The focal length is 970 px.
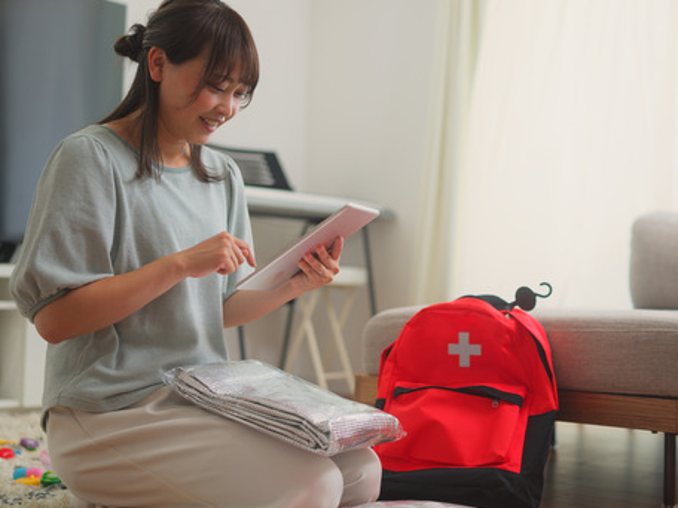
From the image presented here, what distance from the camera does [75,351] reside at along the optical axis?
5.18 feet

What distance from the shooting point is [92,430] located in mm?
1565

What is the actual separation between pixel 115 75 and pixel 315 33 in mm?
1314

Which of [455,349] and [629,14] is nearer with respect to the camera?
[455,349]

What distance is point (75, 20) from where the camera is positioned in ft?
11.9

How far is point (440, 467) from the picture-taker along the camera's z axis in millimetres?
1777

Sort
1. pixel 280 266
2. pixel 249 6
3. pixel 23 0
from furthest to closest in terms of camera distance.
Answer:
1. pixel 249 6
2. pixel 23 0
3. pixel 280 266

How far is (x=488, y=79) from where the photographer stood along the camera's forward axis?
13.4 feet

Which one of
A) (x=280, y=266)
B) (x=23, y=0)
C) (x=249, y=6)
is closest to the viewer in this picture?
(x=280, y=266)

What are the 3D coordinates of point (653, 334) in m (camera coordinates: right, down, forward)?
(0.60, 0.16, 1.82)

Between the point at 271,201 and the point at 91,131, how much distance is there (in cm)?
220

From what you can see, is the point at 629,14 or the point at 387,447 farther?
the point at 629,14

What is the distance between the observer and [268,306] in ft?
5.73

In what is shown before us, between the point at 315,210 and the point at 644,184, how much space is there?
4.27ft

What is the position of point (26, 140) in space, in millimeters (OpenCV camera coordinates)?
(-1088, -397, 3483)

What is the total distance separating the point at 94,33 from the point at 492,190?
168 centimetres

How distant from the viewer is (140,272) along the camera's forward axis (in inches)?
56.8

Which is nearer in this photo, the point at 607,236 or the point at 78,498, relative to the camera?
the point at 78,498

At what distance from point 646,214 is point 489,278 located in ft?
2.95

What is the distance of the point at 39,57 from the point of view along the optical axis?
3525mm

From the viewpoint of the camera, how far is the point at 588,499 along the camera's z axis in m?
2.01

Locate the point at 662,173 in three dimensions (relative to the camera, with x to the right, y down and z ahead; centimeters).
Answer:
(119, -30, 352)

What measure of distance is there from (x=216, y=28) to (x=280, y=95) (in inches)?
124
